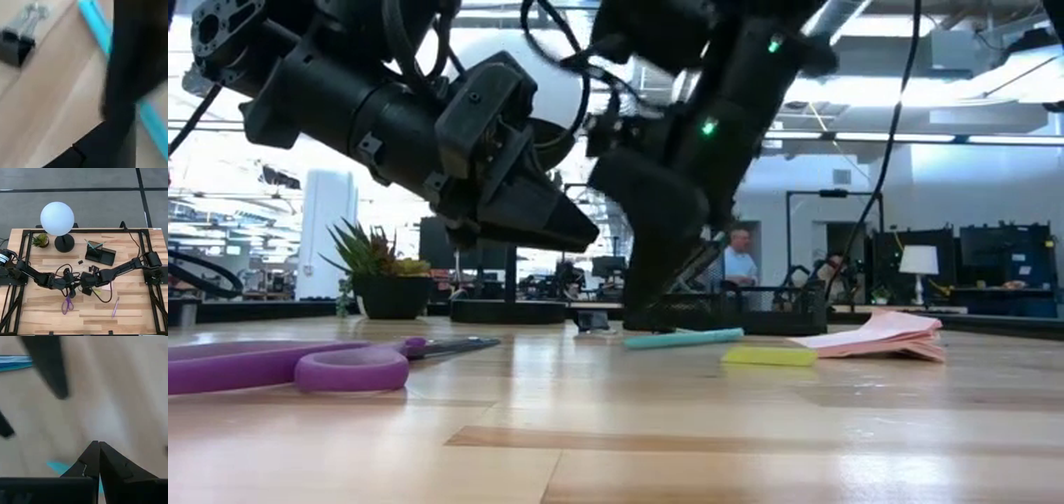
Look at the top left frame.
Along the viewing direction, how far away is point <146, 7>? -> Roughly 13cm
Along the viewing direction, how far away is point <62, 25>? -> Roughly 24cm
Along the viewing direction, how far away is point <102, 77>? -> Roughly 21cm
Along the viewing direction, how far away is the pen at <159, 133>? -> Roughly 18cm
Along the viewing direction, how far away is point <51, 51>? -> Roughly 22cm
